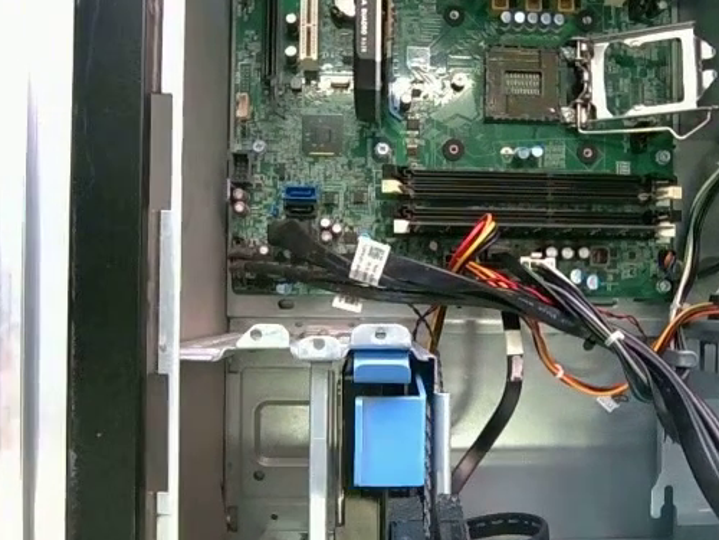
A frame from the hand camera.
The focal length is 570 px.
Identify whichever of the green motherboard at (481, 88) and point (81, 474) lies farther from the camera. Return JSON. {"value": "green motherboard at (481, 88)"}
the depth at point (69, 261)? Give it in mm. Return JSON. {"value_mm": 151}
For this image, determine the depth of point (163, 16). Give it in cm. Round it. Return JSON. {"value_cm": 16}
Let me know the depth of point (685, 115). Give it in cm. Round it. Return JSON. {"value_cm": 29}
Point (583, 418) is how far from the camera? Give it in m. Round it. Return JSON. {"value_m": 0.32}
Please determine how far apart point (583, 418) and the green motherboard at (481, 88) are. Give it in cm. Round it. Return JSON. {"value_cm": 20}
